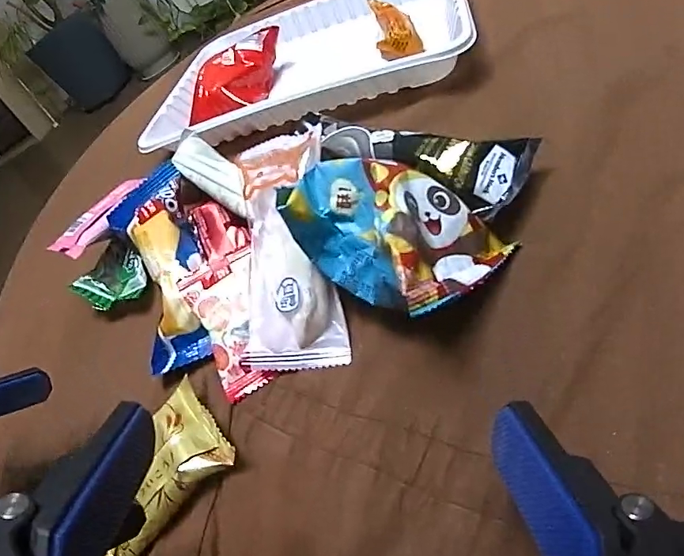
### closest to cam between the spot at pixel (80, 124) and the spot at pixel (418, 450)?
the spot at pixel (418, 450)

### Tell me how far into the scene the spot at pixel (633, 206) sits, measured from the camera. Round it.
8 in

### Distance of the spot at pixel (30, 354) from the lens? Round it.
12 in

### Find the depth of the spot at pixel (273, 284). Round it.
8 in

